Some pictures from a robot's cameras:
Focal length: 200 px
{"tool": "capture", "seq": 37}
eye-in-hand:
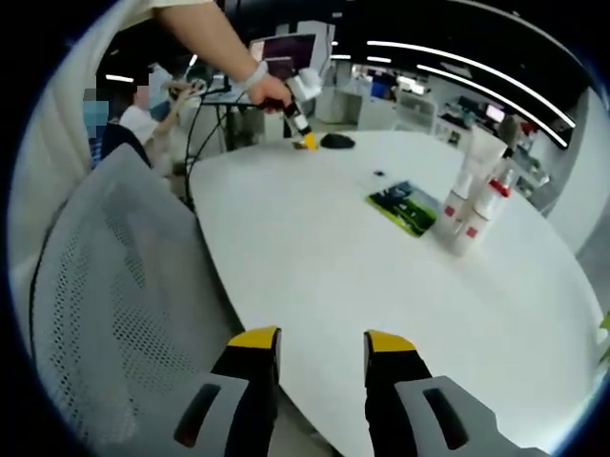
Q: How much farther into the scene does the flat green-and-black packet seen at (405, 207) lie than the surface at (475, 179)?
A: 11 cm
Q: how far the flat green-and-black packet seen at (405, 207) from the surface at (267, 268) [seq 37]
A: 25 cm
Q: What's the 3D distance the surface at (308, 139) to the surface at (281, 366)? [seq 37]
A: 46 cm
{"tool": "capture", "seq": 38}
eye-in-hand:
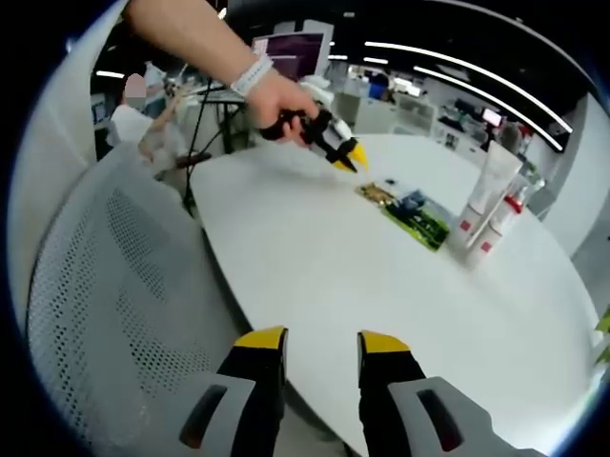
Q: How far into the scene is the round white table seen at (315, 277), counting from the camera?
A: 23 cm
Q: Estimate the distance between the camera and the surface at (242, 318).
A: 19 cm
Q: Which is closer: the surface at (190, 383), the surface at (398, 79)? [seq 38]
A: the surface at (190, 383)
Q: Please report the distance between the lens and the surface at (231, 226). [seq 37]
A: 27 cm
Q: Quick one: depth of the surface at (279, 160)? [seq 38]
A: 43 cm
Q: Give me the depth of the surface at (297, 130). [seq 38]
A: 27 cm
